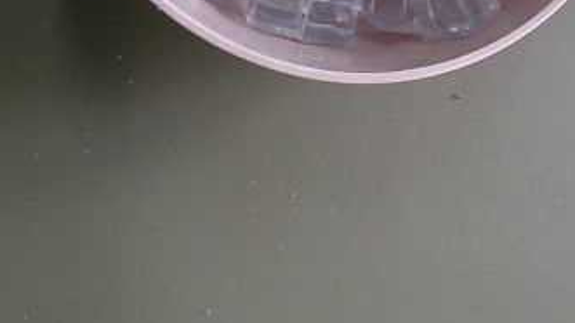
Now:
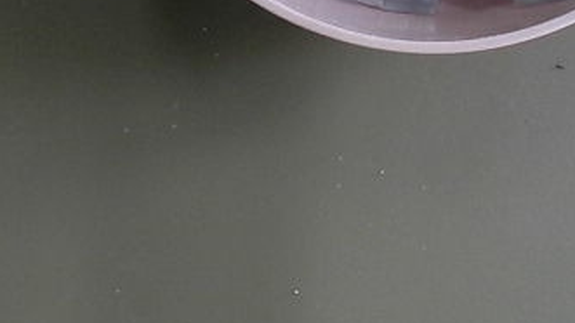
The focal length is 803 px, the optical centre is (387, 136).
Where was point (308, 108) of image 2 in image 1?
[222, 134]
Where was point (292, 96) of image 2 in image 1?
[207, 122]
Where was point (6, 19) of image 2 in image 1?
out of view
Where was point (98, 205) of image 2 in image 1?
[5, 231]
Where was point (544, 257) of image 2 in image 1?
[443, 271]
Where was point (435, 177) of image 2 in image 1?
[343, 199]
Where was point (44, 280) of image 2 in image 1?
out of view
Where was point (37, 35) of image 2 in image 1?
out of view
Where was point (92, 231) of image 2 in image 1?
out of view
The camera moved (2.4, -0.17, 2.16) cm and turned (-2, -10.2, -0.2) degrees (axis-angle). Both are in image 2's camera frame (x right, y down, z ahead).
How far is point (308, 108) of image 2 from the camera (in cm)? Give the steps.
In image 1: (222, 134)
Lens distortion: small
Corrected for the turn = (222, 134) rotated by (2, 10.2, 0.2) degrees = (367, 106)
Disparity in x = 367 - 308 = 59 px
Pixels from centre = 367 - 387 = -20 px
Depth = (focal length * move right - pixels from centre * move ahead) / disparity = (803 * 2.4 - (-20) * 2.16) / 59 = (1927.2 - (-43.2)) / 59 = 1970.4 / 59 = 33.4 cm
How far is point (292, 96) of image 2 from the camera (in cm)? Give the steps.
In image 1: (207, 122)
Lens distortion: small
Corrected for the turn = (207, 122) rotated by (2, 10.2, 0.2) degrees = (353, 94)
Disparity in x = 353 - 292 = 61 px
Pixels from centre = 353 - 387 = -34 px
Depth = (focal length * move right - pixels from centre * move ahead) / disparity = (803 * 2.4 - (-34) * 2.16) / 61 = (1927.2 - (-73.44)) / 61 = 2000.64 / 61 = 32.8 cm
